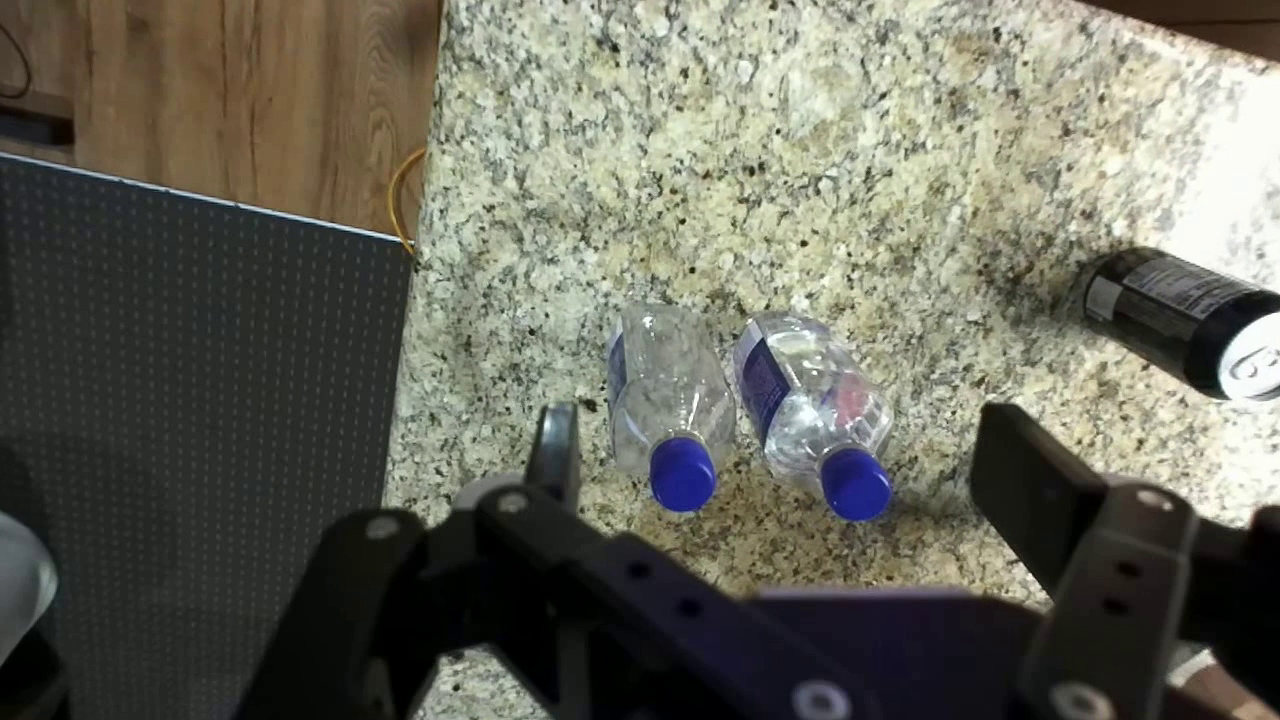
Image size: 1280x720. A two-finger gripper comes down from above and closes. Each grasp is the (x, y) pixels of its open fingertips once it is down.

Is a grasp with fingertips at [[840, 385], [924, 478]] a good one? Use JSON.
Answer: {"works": false, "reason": "slips"}

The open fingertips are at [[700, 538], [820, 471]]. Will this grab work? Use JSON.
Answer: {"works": false, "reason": "finger_hits_object"}

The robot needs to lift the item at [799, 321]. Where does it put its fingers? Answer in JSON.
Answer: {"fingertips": [[765, 477], [903, 410]]}

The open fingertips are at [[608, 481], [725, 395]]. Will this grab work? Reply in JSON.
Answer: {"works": true}

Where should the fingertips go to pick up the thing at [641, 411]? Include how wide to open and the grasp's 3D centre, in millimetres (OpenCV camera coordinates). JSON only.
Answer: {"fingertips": [[609, 473], [743, 419]], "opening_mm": 72, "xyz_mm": [15, 42, 363]}

